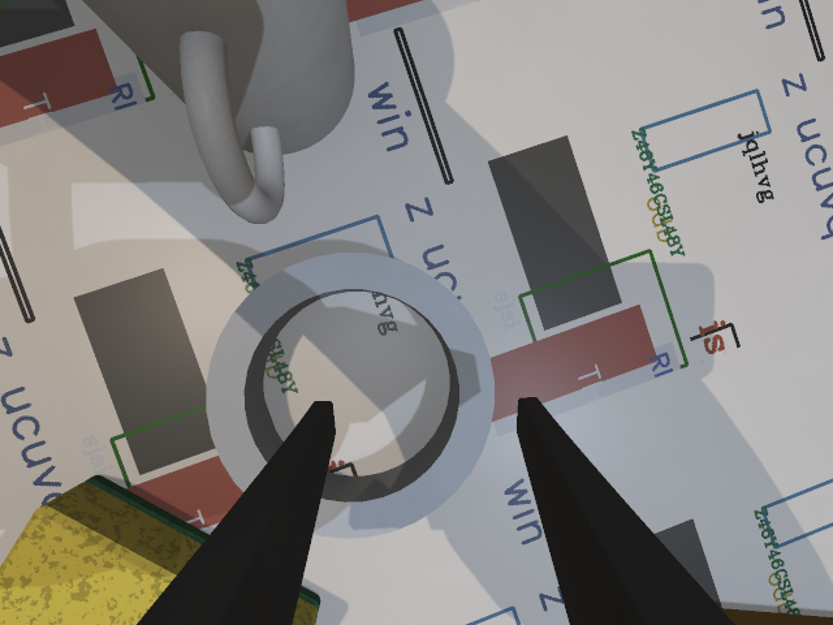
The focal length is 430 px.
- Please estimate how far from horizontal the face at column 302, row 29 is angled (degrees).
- Roughly 90 deg
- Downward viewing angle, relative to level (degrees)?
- Roughly 86 deg
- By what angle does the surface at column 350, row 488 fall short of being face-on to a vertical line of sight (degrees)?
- Roughly 90 deg
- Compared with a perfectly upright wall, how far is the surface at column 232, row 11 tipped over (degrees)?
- Roughly 0 deg
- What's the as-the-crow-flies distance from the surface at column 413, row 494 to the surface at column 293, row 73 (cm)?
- Roughly 14 cm
